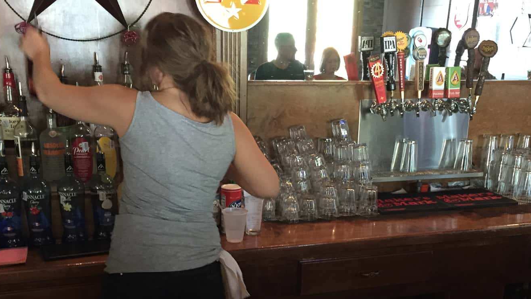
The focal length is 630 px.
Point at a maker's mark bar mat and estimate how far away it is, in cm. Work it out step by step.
Location: (440, 200)
Edges: (378, 203), (515, 202)
Size in pixels = √((515 - 378)² + (203 - 202)²) = 137 px
Actual size ≈ 55.8 cm
Distance from the camera = focal length · actual size / size in pixels = 630 · 55.8 / 137 = 256.6 cm
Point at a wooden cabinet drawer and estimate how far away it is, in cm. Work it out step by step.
Location: (364, 271)
Edges: (301, 279), (431, 264)
Size in pixels = √((431 - 301)² + (279 - 264)²) = 131 px
Actual size ≈ 45.3 cm
Distance from the camera = focal length · actual size / size in pixels = 630 · 45.3 / 131 = 217.9 cm
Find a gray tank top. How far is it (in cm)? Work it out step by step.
Location: (168, 191)
Edges: (155, 271), (180, 114)
Size in pixels = √((180 - 155)² + (271 - 114)²) = 159 px
Actual size ≈ 42.8 cm
Distance from the camera = focal length · actual size / size in pixels = 630 · 42.8 / 159 = 169.6 cm
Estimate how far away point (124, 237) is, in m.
1.71
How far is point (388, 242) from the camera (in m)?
2.16
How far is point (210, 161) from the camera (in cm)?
168.5
